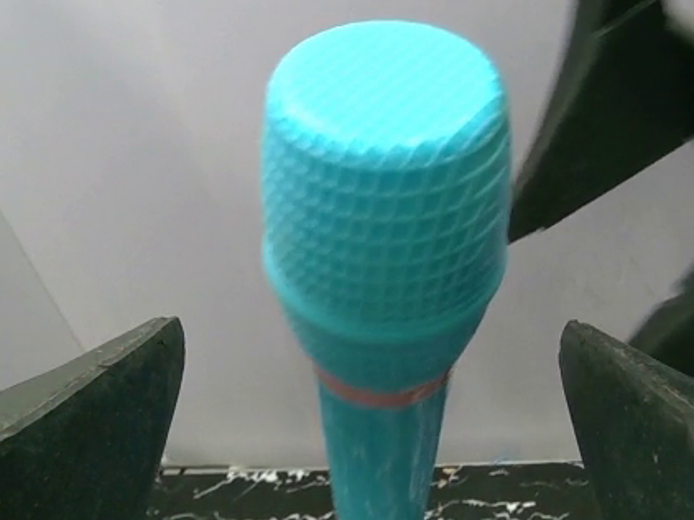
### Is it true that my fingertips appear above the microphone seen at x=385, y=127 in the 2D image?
no

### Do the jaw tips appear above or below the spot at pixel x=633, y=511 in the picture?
above

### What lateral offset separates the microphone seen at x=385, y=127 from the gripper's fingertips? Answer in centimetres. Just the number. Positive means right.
0.3

